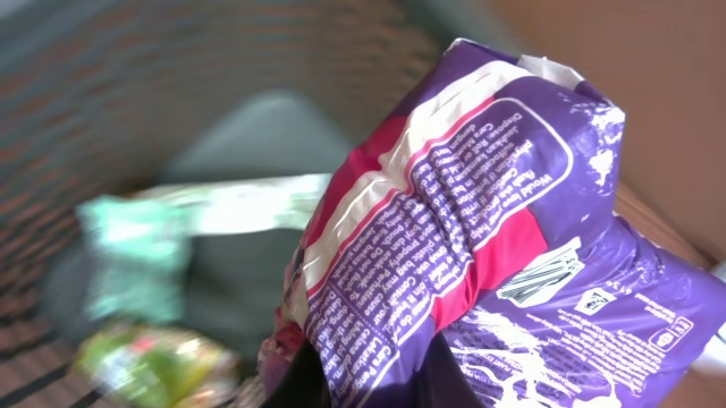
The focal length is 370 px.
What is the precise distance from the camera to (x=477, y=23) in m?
0.239

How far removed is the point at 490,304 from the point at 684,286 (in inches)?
2.14

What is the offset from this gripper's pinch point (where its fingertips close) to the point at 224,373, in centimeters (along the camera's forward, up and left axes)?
(27.5, -13.6, 14.1)

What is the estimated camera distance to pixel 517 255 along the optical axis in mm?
72

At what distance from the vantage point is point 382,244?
0.237 feet

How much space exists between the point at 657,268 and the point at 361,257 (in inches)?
3.26

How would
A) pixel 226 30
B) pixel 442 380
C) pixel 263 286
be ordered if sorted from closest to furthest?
pixel 442 380, pixel 226 30, pixel 263 286

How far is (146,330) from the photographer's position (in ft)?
1.164

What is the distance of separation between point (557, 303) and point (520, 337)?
0.043 feet

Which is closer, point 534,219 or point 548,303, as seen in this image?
point 534,219

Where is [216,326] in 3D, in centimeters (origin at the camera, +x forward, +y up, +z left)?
(39.0, -13.0, 15.8)

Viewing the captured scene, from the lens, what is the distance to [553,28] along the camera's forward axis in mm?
496

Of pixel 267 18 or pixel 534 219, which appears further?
pixel 267 18

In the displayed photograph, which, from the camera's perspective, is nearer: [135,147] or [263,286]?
[135,147]

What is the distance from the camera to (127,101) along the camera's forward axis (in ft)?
0.946

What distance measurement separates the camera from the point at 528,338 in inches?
3.82

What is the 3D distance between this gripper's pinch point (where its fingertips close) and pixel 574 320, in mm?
57

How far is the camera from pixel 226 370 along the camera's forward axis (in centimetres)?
37.3

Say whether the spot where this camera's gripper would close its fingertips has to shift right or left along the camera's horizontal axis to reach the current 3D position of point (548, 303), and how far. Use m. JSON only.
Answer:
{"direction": "right", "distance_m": 0.049}

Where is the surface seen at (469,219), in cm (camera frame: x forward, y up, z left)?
(7.0, -0.3, -2.0)

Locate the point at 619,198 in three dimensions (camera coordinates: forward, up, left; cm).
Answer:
(57.6, 1.0, -40.3)

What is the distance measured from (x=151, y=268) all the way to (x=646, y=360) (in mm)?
393

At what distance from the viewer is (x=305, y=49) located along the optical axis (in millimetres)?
365

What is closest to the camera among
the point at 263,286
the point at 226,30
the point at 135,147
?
the point at 226,30

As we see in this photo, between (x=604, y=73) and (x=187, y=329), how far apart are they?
1.978 feet

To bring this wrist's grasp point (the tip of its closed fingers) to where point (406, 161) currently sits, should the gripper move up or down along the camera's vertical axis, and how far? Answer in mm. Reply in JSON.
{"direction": "up", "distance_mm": 43}

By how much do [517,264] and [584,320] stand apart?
0.134ft
